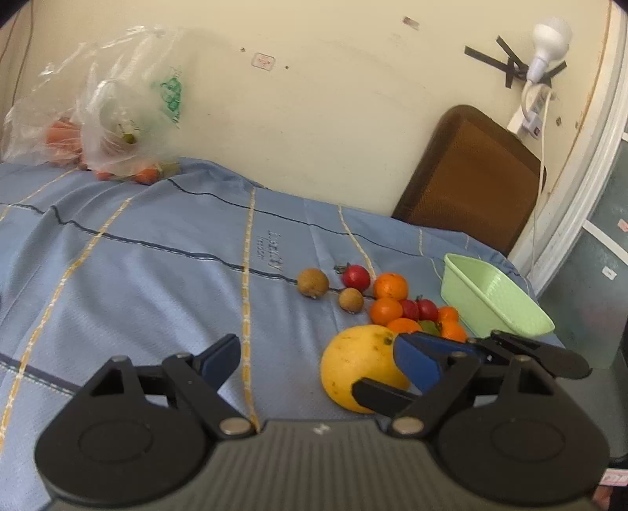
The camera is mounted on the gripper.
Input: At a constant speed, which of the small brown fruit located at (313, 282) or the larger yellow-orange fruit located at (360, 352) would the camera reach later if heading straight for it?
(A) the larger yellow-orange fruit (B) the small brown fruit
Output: B
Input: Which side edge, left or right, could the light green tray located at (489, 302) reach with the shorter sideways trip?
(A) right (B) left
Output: A
